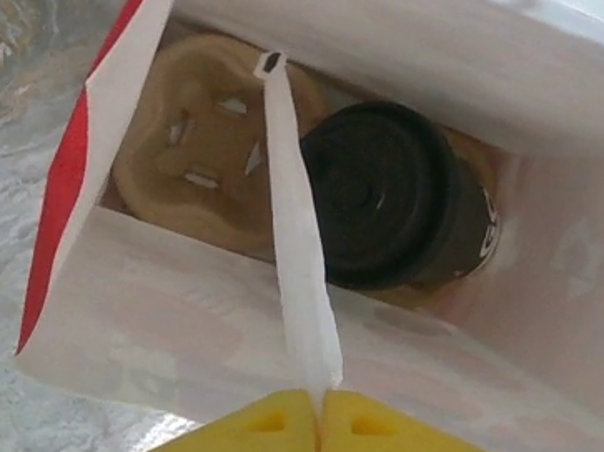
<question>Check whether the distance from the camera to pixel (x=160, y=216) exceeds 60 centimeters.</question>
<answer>No</answer>
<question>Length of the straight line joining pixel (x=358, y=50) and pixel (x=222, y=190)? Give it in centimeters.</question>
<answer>14.8 centimeters</answer>
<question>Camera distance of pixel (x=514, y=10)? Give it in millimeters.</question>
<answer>164 millimeters</answer>
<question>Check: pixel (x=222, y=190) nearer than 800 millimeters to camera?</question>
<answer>Yes</answer>
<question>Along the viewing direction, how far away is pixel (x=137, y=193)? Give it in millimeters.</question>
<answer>346 millimeters</answer>
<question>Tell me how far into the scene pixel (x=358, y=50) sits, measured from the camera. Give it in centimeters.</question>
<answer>26.7 centimeters</answer>
